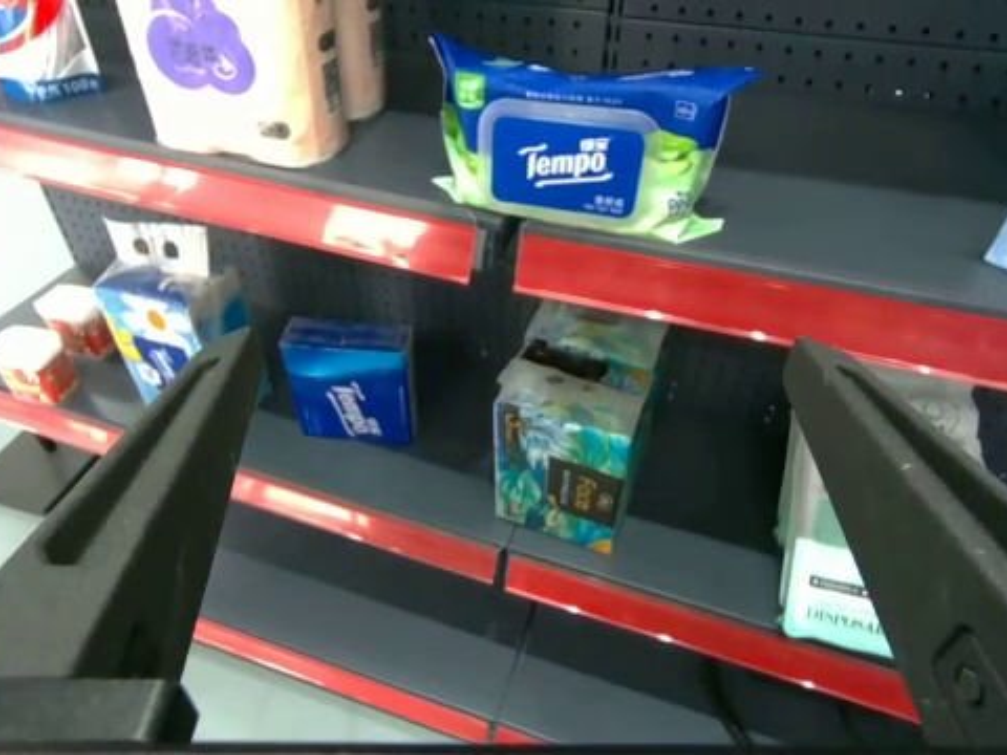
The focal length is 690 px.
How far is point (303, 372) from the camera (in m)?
0.804
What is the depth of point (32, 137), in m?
0.600
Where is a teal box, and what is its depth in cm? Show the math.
Position in the image: (567, 420)
Edges: (496, 436), (633, 477)
Apparent span = sqrt((633 - 496)^2 + (477 - 436)^2) = 143 px
Physical span ≈ 13.5 cm
Depth = focal length * physical span / apparent span = 690 * 13.5 / 143 = 65.1 cm
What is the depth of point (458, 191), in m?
0.484
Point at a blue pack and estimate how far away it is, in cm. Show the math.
Position in the image: (582, 149)
Edges: (444, 125), (715, 154)
Apparent span = sqrt((715 - 444)^2 + (154 - 125)^2) = 273 px
Physical span ≈ 17.5 cm
Depth = focal length * physical span / apparent span = 690 * 17.5 / 273 = 44.2 cm
